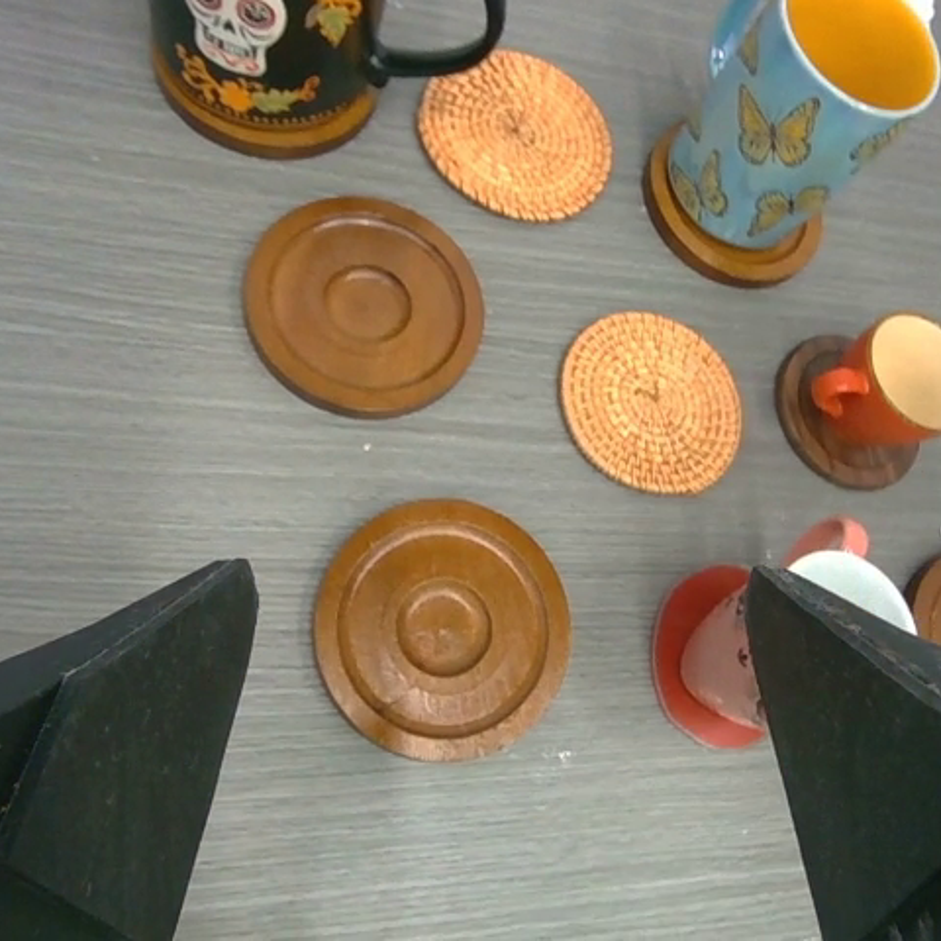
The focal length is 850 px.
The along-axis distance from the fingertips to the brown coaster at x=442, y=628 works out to 10 cm.
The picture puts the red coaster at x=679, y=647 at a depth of 39 cm.
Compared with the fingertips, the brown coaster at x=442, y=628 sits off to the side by 3 cm left.
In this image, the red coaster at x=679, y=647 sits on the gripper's right.
